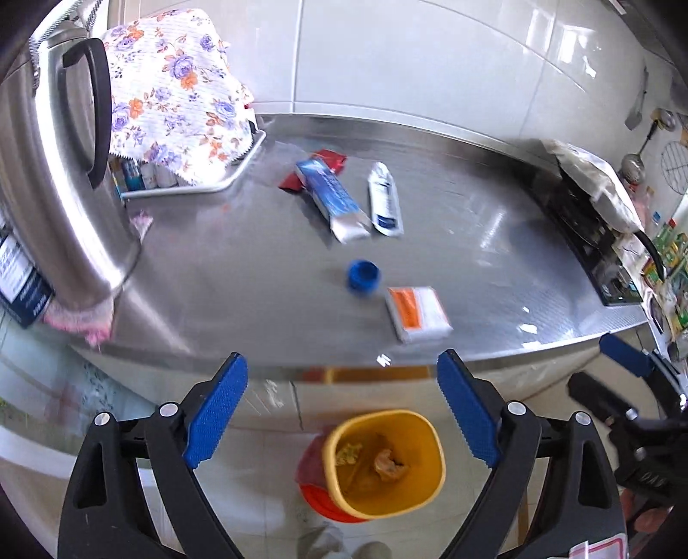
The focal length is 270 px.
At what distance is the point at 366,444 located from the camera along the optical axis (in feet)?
1.884

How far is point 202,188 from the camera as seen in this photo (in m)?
0.334

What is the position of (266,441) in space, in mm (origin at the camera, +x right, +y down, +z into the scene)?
(-266, 556, 776)

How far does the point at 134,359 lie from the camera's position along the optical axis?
20.2 centimetres

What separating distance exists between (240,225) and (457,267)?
27.6 centimetres

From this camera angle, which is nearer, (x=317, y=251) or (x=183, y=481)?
(x=183, y=481)

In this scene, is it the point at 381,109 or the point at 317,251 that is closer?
the point at 317,251

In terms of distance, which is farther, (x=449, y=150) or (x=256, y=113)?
(x=449, y=150)

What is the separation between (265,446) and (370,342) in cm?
79.8

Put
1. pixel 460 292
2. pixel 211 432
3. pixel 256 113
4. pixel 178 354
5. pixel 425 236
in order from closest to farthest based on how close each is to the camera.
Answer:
pixel 211 432, pixel 178 354, pixel 460 292, pixel 425 236, pixel 256 113

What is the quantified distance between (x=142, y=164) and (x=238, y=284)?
11.42 inches

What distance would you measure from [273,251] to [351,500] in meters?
0.548

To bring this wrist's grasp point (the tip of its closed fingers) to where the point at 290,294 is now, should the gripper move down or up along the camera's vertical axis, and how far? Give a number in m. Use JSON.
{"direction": "up", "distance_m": 0.023}

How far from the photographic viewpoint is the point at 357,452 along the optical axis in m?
0.558

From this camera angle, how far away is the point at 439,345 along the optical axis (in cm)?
23.5

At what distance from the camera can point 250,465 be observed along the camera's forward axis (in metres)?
0.710

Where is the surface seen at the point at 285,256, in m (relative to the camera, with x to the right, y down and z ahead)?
(-0.063, -0.028, 0.285)

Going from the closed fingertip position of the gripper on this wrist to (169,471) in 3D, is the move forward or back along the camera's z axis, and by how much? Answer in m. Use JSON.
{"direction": "back", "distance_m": 0.087}

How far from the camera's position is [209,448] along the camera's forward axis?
0.069 m

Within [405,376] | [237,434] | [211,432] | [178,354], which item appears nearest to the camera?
[211,432]

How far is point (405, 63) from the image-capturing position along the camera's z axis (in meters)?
0.404

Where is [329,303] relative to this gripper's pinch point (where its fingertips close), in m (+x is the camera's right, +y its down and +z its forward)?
(-0.012, -0.015, 0.122)

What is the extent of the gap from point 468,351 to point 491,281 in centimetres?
11.5

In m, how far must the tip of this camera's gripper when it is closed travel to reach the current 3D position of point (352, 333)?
0.106

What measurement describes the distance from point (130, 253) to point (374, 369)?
0.306 m

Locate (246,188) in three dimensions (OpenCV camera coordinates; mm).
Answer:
(-146, -142, 364)

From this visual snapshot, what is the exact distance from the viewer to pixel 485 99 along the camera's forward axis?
44.8 centimetres
